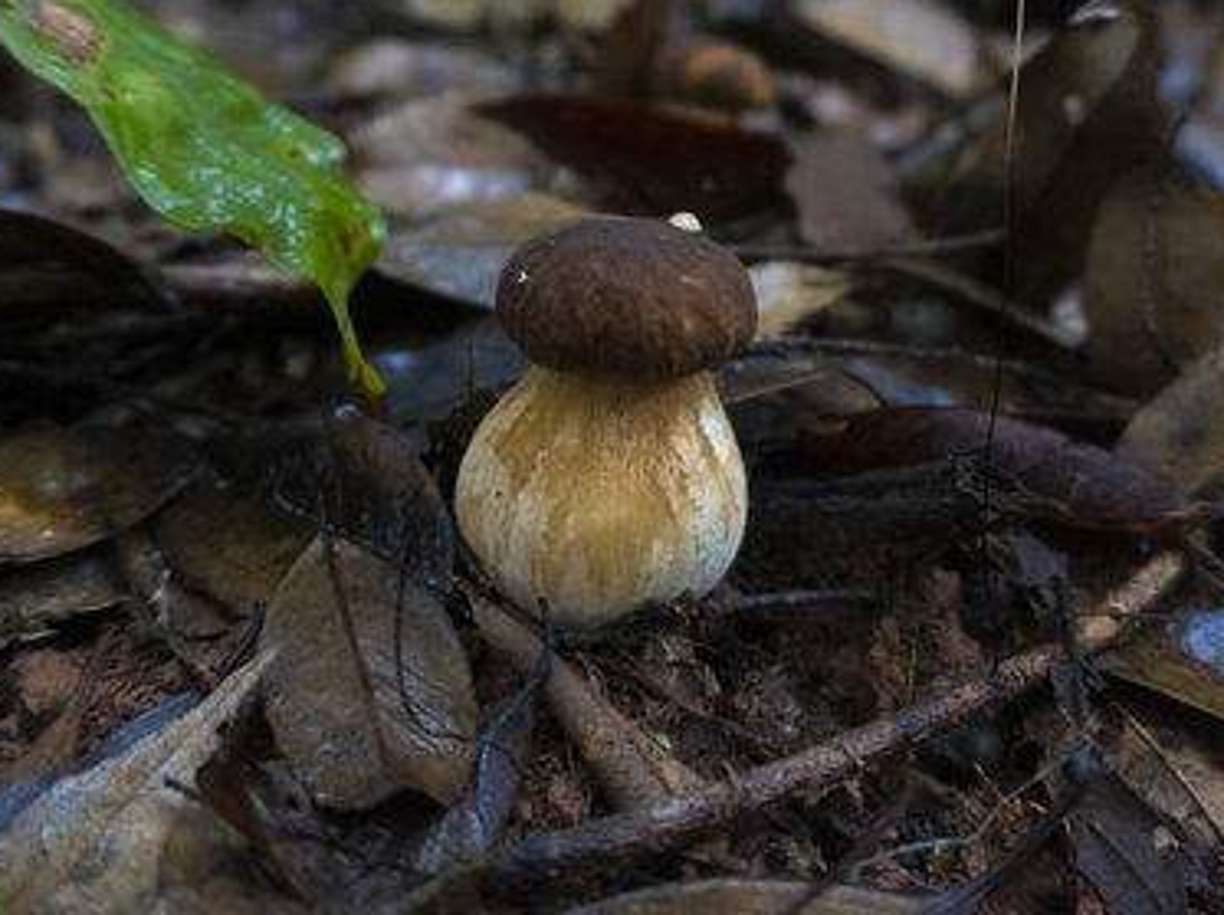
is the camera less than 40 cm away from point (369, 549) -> Yes
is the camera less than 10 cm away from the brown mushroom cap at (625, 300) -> No
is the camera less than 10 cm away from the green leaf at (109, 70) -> No
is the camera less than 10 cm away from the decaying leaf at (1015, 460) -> No
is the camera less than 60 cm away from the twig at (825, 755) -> Yes
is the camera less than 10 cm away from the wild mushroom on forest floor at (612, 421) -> No
